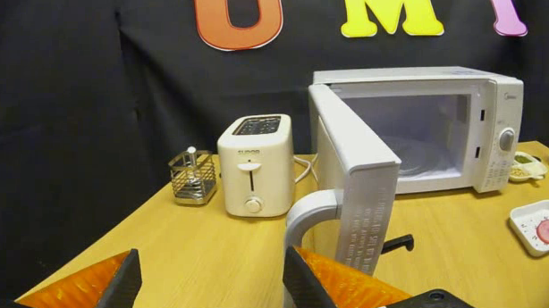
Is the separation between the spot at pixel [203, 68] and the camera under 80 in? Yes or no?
yes
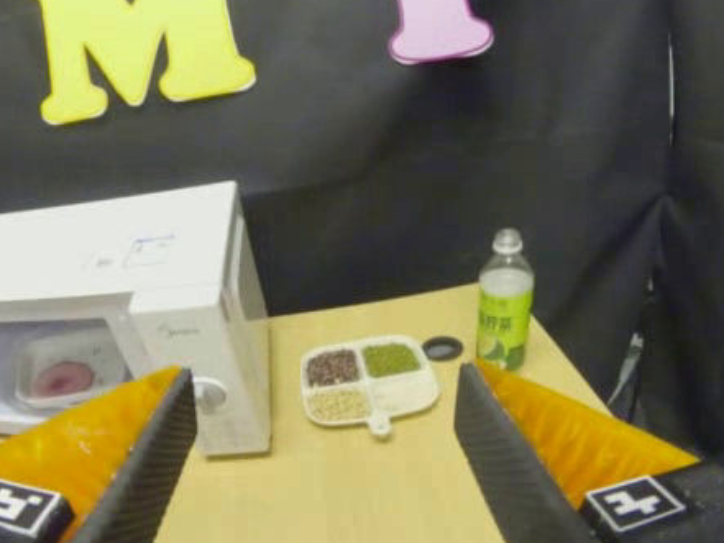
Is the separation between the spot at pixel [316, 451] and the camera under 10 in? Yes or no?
no
